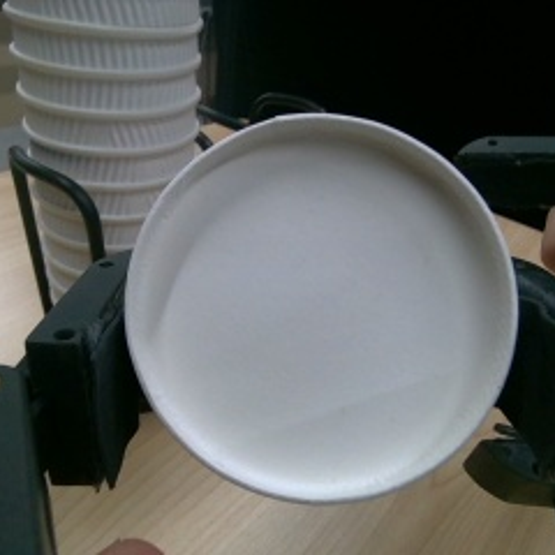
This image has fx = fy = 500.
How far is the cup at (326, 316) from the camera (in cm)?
7.5
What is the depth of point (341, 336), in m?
0.08
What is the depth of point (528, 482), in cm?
11.1
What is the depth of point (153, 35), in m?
0.19
